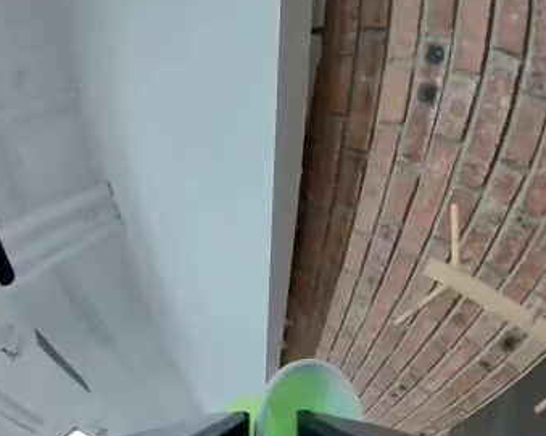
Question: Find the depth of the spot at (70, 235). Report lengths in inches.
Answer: about 53.8in

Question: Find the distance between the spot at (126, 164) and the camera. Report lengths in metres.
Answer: about 1.150m

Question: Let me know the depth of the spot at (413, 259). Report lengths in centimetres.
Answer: about 50.2cm

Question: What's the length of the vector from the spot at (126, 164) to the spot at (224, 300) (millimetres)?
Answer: about 846mm

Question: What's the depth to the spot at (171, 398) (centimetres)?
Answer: about 294.5cm

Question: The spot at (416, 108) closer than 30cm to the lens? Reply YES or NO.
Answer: NO

